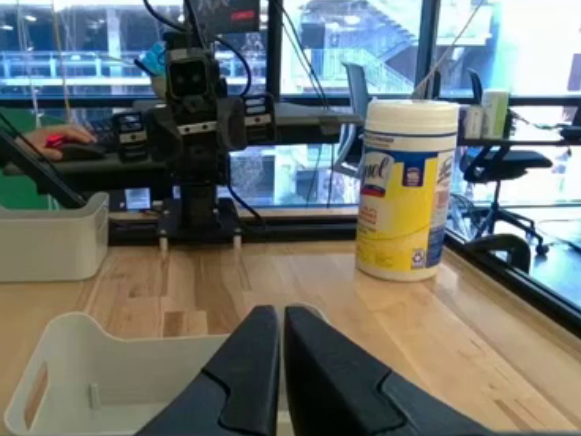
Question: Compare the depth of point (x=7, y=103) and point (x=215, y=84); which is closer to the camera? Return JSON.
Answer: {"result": "point (x=215, y=84)"}

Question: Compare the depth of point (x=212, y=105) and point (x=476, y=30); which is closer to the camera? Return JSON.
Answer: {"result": "point (x=212, y=105)"}

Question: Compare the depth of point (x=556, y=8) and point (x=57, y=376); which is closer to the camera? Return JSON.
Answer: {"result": "point (x=57, y=376)"}

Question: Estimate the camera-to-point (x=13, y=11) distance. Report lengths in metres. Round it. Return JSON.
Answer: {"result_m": 3.1}

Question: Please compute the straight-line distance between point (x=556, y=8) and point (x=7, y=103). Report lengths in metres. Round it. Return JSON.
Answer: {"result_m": 3.8}

